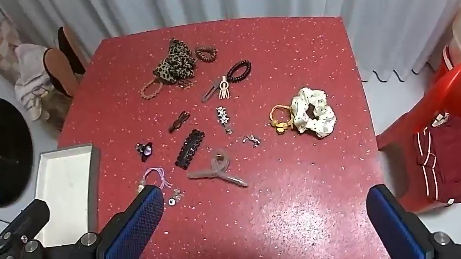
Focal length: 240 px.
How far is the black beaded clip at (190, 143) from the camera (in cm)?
45.7
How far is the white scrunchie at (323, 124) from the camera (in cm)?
45.6
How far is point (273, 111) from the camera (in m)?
0.477
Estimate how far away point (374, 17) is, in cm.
81.8
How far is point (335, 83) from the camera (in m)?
0.507
